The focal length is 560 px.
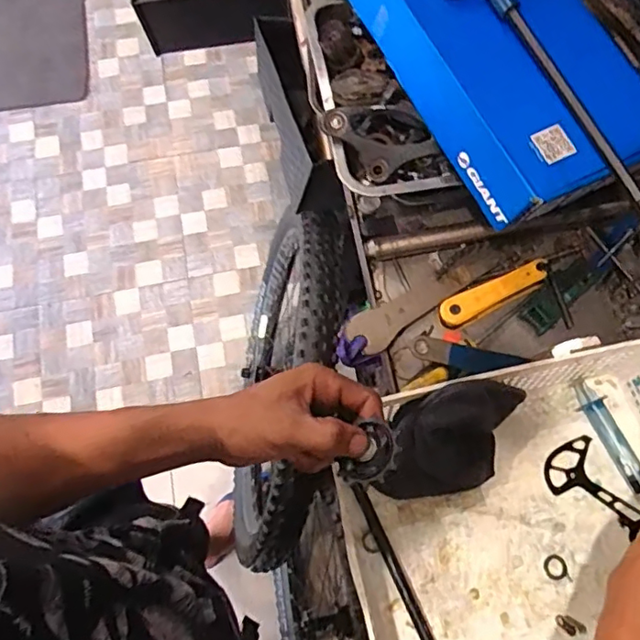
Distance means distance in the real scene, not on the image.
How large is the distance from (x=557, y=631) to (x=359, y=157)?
1.619 ft

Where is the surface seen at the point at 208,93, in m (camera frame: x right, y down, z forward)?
(-0.342, -0.701, 1.747)

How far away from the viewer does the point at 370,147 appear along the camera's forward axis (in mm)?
589

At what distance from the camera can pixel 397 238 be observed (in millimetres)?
633

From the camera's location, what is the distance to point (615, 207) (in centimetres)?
61.8

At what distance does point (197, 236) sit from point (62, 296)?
0.386 m

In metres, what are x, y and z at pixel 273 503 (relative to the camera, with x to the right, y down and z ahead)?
(-0.066, 0.266, 0.826)

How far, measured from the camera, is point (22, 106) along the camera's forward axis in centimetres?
172.2

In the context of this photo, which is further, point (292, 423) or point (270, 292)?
point (270, 292)

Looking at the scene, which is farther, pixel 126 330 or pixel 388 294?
pixel 126 330

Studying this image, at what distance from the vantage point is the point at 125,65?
5.739 ft

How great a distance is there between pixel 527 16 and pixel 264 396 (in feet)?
1.428

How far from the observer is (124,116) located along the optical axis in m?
1.709

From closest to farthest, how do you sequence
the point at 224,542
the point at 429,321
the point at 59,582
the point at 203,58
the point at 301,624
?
the point at 59,582 < the point at 429,321 < the point at 301,624 < the point at 224,542 < the point at 203,58

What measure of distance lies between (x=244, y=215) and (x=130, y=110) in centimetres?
48.7

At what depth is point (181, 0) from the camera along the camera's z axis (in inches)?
37.50

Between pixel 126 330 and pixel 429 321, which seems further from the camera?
pixel 126 330

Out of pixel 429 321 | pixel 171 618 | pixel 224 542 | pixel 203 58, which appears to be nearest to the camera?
pixel 171 618

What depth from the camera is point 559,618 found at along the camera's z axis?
502mm

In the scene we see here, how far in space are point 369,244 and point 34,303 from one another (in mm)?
1215

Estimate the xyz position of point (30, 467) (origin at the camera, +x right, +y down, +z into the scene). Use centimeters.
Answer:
(-20.0, 10.2, 40.6)

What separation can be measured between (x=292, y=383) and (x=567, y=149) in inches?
12.55

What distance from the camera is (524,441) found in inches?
22.05
